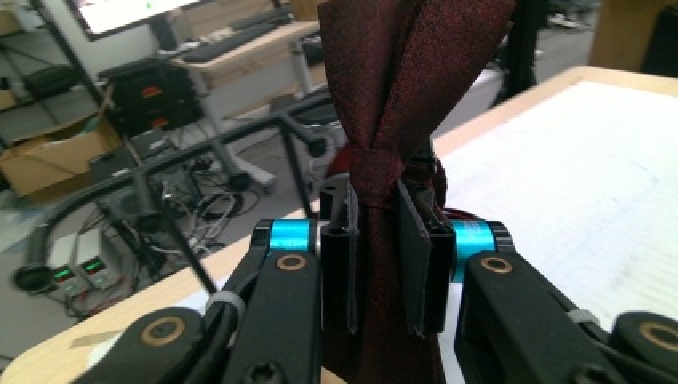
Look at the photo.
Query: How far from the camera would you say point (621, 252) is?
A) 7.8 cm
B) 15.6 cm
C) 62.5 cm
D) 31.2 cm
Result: D) 31.2 cm
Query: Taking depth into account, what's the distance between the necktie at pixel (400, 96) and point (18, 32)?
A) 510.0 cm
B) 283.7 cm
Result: B) 283.7 cm
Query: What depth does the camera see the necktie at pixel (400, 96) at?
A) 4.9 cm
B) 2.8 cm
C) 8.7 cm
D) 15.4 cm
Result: C) 8.7 cm
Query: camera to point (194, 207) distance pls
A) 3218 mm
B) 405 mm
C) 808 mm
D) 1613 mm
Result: D) 1613 mm
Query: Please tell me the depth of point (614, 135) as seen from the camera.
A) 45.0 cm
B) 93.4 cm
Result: A) 45.0 cm
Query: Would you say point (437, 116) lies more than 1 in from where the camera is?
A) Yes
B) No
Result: A) Yes
